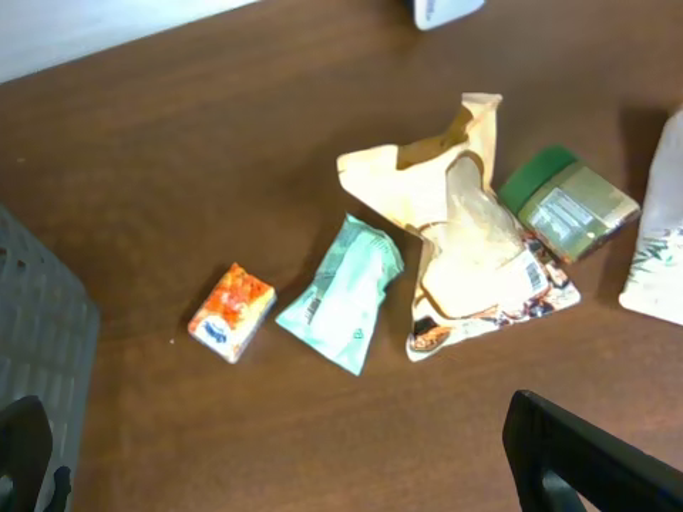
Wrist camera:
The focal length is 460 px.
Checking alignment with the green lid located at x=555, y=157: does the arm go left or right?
right
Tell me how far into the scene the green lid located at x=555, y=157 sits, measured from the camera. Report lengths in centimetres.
about 37.4 cm
